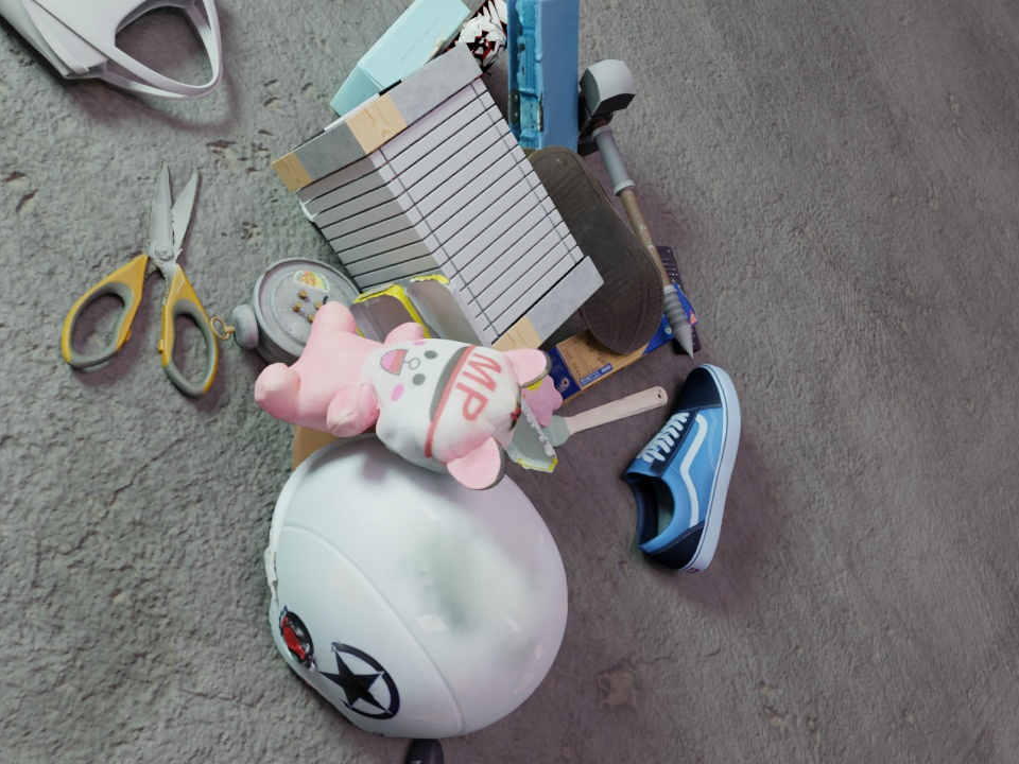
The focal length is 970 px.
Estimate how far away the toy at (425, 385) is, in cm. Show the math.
Edge pixels: (309, 337), (547, 423)
True size across the view ≈ 19.8 cm
Apparent size = √((547 − 309)² + (423 − 337)²) = 253 px
Depth = focal length × true size / apparent size = 970 × 19.8 / 253 = 75.9 cm
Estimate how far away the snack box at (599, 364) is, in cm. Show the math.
Edge pixels: (553, 379), (688, 300)
True size across the view ≈ 17.1 cm
Apparent size = √((688 − 553)² + (379 − 300)²) = 156 px
Depth = focal length × true size / apparent size = 970 × 17.1 / 156 = 106.3 cm
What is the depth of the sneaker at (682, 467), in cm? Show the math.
Edge pixels: (709, 363), (665, 567)
True size across the view ≈ 22.2 cm
Apparent size = √((709 − 665)² + (567 − 363)²) = 209 px
Depth = focal length × true size / apparent size = 970 × 22.2 / 209 = 103.0 cm
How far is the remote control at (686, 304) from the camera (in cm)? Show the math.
Edge pixels: (664, 245), (701, 349)
True size across the view ≈ 13.2 cm
Apparent size = √((701 − 664)² + (349 − 245)²) = 110 px
Depth = focal length × true size / apparent size = 970 × 13.2 / 110 = 116.4 cm
